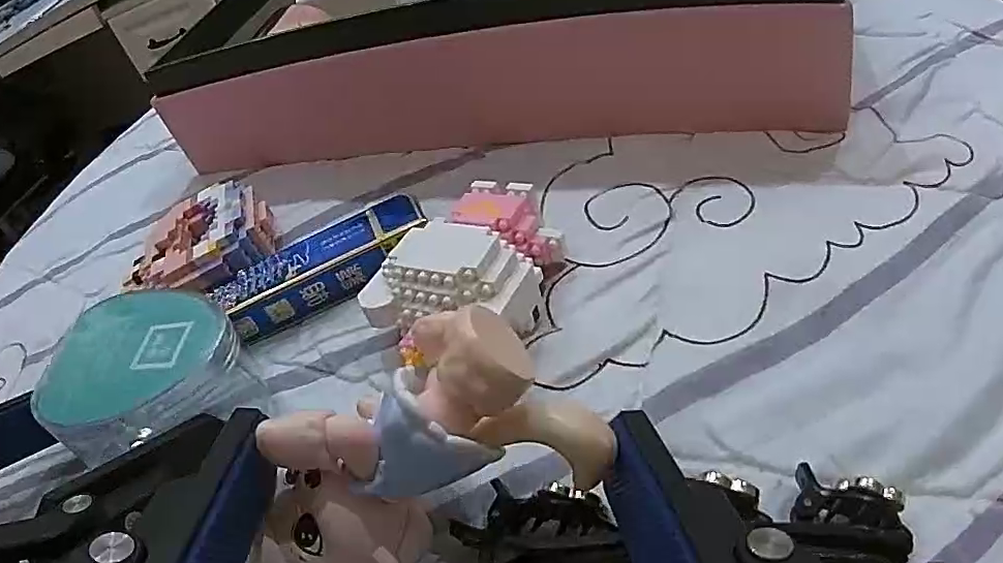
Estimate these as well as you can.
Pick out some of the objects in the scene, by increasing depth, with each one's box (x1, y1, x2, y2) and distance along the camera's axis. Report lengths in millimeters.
teal round container: [31, 290, 269, 467], 145 mm
white building block toy: [358, 220, 541, 334], 151 mm
pink box: [153, 1, 853, 174], 161 mm
blue rectangular box: [208, 194, 425, 342], 183 mm
colorful building block toy: [125, 181, 280, 290], 201 mm

